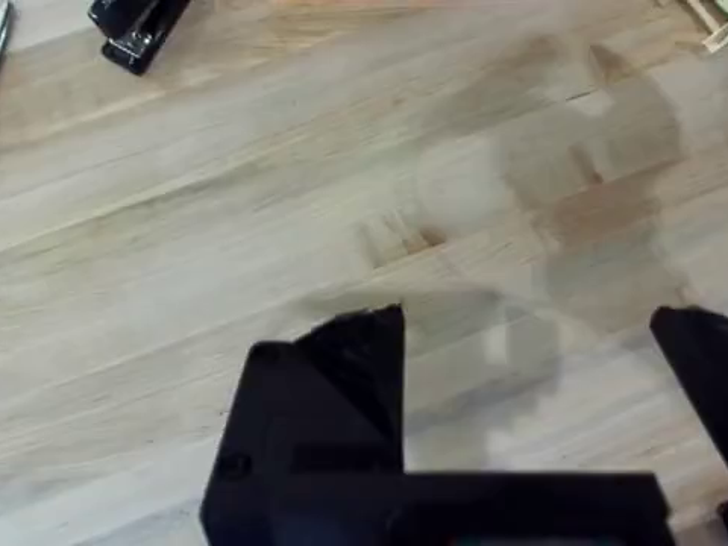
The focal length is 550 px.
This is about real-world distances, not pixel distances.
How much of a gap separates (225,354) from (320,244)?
13.4cm

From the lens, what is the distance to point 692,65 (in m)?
0.53

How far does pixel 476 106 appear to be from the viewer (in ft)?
1.76

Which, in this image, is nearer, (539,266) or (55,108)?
(539,266)

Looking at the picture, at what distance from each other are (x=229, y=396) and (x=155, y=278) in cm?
13.1

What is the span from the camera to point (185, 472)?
0.51 m

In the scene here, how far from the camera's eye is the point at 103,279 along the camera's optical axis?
533 mm

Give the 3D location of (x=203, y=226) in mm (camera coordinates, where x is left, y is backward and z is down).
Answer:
(150, -535, -44)

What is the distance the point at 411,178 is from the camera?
53.2 centimetres

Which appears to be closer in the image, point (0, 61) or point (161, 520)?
point (161, 520)

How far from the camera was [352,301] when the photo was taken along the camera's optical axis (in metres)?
0.52

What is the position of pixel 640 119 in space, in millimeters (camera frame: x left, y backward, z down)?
(-273, -528, -152)

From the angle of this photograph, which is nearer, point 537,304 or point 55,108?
point 537,304

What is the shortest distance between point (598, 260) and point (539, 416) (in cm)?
15.9

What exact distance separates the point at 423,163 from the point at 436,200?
0.128 ft

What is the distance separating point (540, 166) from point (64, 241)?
458 mm

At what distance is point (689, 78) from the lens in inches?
20.89

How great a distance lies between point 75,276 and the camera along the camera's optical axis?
0.54 m

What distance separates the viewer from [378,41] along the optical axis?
0.55 m

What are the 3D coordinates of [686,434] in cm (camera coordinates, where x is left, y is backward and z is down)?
(-30.1, -49.3, 15.1)

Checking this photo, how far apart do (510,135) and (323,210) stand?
7.69 inches
